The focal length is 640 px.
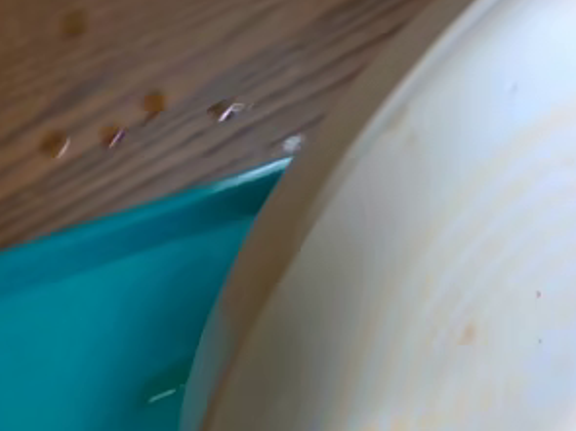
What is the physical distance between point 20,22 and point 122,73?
0.153 ft

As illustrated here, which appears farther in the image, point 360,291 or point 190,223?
point 190,223

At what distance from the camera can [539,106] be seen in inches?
3.83

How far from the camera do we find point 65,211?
0.242 m

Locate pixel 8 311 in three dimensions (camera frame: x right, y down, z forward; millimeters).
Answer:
(-110, 38, 235)

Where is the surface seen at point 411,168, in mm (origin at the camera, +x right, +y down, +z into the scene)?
(16, -6, 92)

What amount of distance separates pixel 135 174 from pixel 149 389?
0.084 metres

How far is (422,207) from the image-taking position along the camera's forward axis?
0.312ft

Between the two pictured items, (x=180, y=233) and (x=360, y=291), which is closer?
(x=360, y=291)

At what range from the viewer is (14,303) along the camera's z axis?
0.772 feet

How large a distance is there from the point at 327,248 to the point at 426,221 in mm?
16

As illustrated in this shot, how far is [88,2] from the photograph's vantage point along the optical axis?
0.814 ft

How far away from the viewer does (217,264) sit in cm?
24.4

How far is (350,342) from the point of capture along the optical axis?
0.319ft

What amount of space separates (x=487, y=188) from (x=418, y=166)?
0.012m

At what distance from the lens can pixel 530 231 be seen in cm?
10.3

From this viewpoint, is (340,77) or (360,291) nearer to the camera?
(360,291)

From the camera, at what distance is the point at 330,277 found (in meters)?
0.093

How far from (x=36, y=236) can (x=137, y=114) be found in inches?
2.49

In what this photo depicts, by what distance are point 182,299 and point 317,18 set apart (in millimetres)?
121

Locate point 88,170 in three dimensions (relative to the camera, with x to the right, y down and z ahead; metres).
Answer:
(-0.079, -0.018, 0.244)
